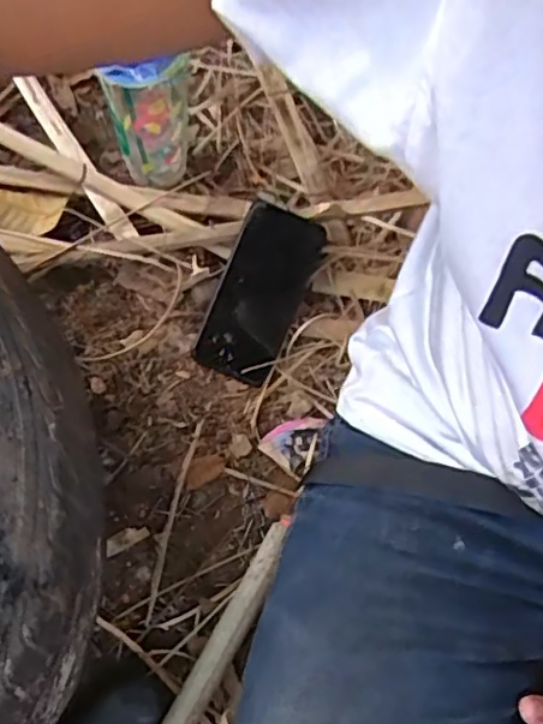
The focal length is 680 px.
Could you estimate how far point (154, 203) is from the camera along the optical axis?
2.301ft

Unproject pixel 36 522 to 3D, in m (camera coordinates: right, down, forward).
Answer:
(-0.134, 0.092, 0.371)

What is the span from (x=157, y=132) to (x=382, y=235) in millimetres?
242

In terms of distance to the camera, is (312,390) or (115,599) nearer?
(115,599)

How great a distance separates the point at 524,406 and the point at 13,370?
28.7cm

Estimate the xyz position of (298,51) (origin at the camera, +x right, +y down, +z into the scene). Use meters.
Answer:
(0.010, -0.125, 0.326)

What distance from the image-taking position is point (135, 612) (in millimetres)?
538

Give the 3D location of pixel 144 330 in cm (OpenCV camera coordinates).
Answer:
(-12.1, -2.4, 66.2)

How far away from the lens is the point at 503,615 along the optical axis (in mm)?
428

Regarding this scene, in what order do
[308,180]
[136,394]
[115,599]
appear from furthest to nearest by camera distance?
[308,180]
[136,394]
[115,599]

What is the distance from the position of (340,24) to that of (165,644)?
0.441 metres

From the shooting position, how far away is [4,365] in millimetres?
410

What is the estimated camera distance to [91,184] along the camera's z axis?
696 millimetres

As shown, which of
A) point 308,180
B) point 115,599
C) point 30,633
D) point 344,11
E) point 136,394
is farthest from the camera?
point 308,180

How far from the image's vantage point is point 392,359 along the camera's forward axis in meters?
0.528

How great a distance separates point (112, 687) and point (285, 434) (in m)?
0.271

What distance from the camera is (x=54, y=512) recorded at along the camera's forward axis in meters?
0.381

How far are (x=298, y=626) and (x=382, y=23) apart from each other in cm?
31.9

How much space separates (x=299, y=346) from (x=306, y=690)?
1.199ft

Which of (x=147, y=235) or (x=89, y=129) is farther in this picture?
(x=89, y=129)

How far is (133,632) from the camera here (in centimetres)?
53.1

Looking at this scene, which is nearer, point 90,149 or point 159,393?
point 159,393

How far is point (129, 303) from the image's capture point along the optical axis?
68.2cm
